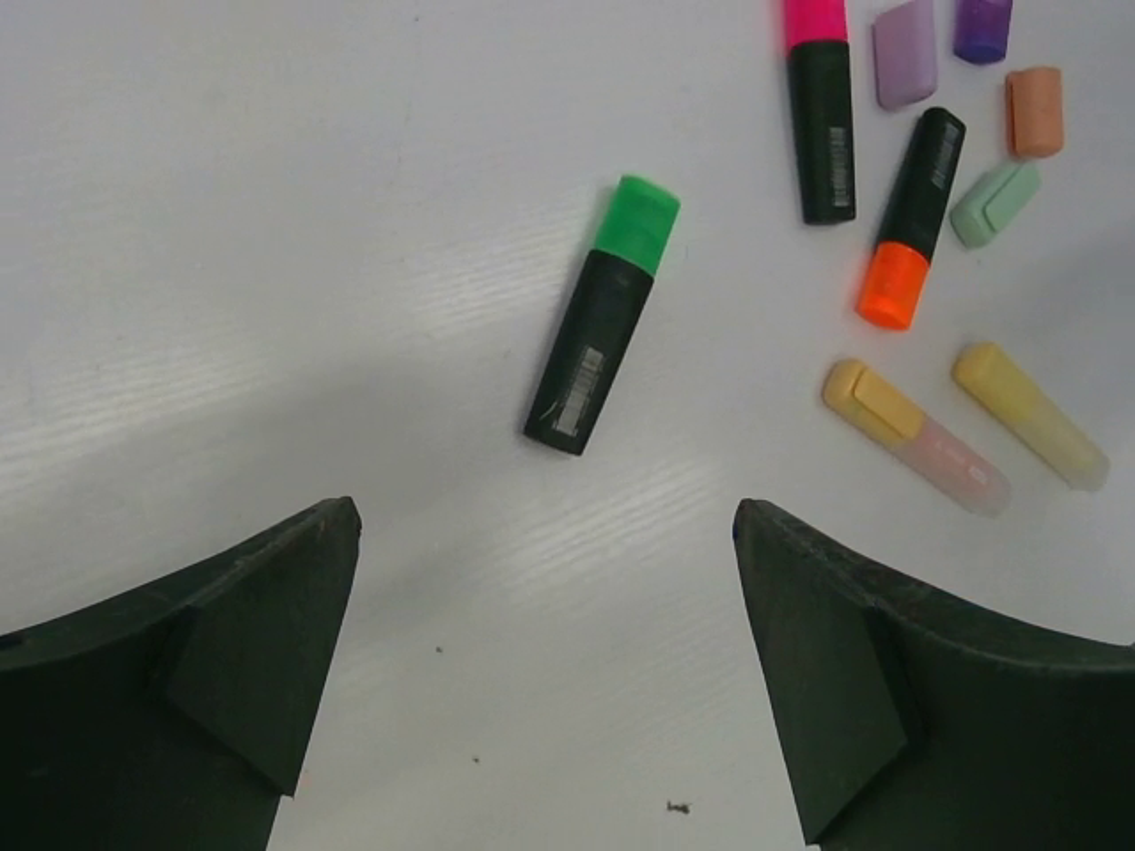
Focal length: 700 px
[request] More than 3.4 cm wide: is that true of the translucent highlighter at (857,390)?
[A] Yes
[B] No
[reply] [B]
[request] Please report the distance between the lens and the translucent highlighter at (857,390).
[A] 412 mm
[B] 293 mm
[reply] [B]
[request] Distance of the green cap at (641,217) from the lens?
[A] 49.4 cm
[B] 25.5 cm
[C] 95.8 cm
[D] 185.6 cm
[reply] [B]
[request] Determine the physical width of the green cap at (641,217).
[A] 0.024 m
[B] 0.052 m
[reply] [A]
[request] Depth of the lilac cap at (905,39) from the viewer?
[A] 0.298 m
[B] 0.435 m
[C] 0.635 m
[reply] [A]
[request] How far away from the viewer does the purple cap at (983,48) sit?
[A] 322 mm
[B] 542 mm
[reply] [A]
